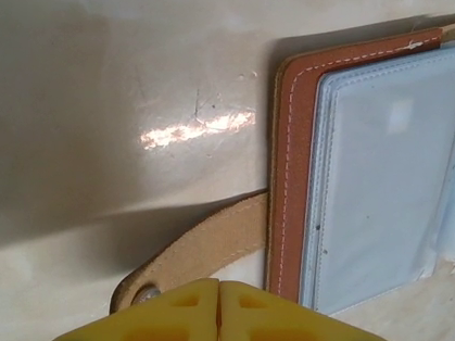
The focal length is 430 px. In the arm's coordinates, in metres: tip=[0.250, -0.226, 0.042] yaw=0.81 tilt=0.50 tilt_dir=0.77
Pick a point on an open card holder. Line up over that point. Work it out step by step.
Open card holder: pixel (397, 174)
Spot straight below the gripper: (171, 231)
Gap right in the image ≈ 0.074 m
Gap up in the image ≈ 0.003 m
Image right, in the arm's axes = (cos(yaw), sin(yaw)) = (cos(0.81), sin(0.81)) = (0.689, 0.724)
Image up, in the arm's axes = (-sin(yaw), cos(yaw)) = (-0.724, 0.689)
Move = gap right * image right + gap up * image up = 0.074 * (0.689, 0.724) + 0.003 * (-0.724, 0.689) = (0.049, 0.056) m
Target = tip + move = (0.250, -0.226) + (0.049, 0.056) = (0.299, -0.170) m
Distance to move = sqrt(0.049^2 + 0.056^2) = 0.074 m
Lined up before moving (within 0.02 m)? 0.074 >= 0.02, so no
